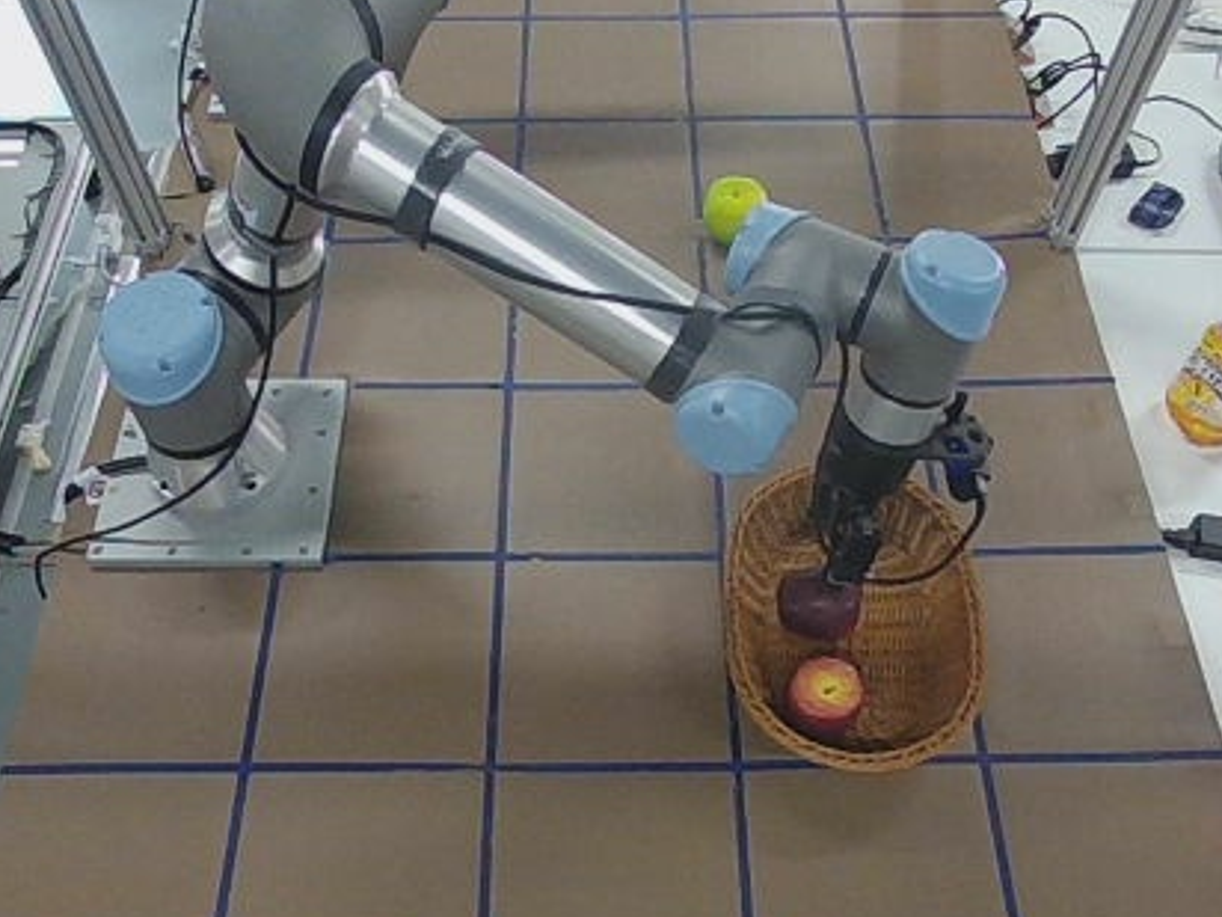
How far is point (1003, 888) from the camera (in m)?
0.999
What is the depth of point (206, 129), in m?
1.493
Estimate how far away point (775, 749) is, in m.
1.063
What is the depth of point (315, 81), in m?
0.688
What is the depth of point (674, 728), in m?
1.079
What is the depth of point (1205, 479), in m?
1.315
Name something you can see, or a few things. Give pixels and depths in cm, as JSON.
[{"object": "aluminium frame post", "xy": [1155, 45], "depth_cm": 117.2}, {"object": "dark blue pouch", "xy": [1161, 206], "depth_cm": 151.9}]
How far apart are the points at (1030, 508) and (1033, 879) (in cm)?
41.8
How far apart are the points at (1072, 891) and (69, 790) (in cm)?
94.5
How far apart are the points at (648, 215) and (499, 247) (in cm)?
78.5
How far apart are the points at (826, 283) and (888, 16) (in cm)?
112.3
